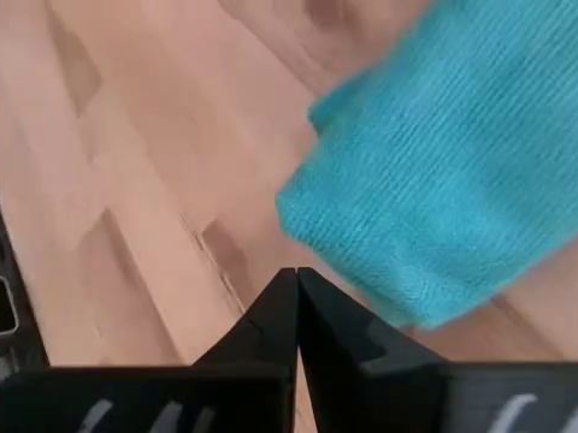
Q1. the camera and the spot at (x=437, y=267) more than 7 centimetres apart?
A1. yes

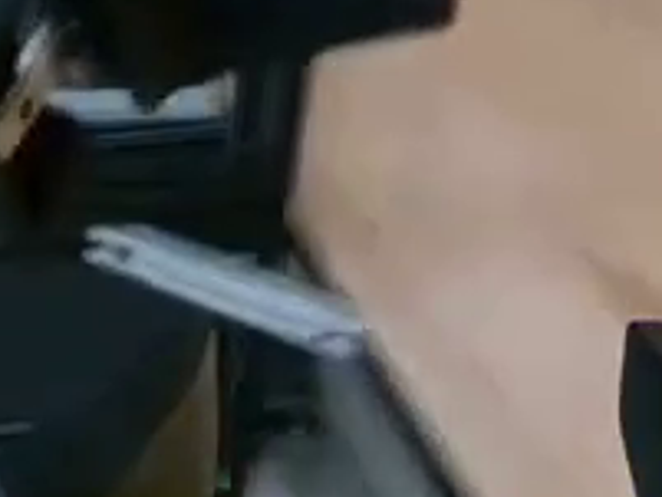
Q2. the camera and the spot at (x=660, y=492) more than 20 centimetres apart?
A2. no

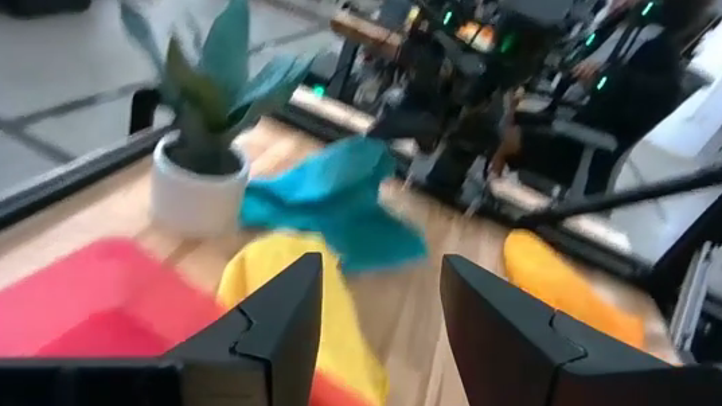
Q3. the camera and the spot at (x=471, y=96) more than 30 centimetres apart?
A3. yes

